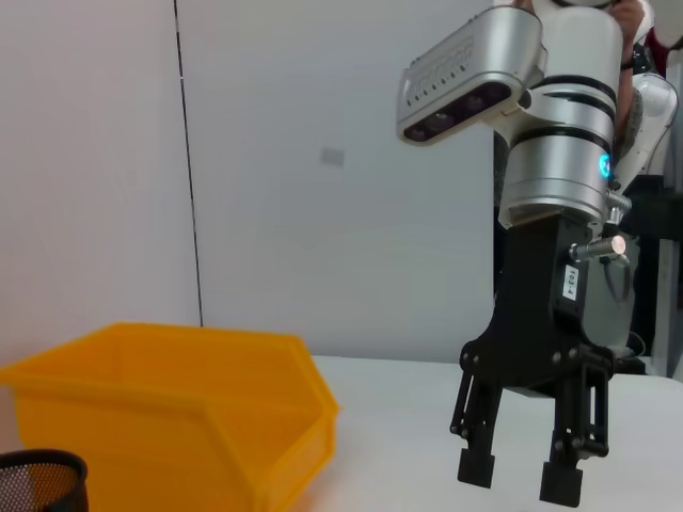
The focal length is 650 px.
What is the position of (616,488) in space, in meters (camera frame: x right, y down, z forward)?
(0.219, 0.178, 0.510)

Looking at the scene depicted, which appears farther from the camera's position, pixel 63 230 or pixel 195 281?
pixel 195 281

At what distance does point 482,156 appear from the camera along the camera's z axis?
31.62 inches

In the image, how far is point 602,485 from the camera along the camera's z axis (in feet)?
1.68

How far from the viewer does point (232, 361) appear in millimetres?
550

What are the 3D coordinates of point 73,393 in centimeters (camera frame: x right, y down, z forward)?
(-18.0, 9.3, 45.1)

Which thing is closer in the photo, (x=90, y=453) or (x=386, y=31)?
(x=90, y=453)

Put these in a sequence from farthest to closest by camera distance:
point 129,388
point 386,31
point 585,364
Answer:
point 386,31, point 129,388, point 585,364

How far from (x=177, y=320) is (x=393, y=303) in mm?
286

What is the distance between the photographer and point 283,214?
2.861 ft

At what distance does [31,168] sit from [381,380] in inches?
16.94

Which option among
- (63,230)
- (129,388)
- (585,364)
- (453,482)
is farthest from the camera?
(63,230)

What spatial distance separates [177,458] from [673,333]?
5.209 feet

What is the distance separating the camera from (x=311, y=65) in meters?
0.83

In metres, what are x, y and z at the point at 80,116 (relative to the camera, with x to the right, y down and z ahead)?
(-0.260, -0.146, 0.672)

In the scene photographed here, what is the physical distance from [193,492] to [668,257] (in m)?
1.53

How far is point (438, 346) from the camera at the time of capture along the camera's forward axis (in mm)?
849

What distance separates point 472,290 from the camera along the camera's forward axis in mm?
830

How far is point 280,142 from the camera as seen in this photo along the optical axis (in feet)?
2.81

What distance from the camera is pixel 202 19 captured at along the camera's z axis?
0.85 metres

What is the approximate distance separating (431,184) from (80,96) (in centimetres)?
41.7

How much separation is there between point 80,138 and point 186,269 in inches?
10.28

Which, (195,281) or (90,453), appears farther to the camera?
(195,281)
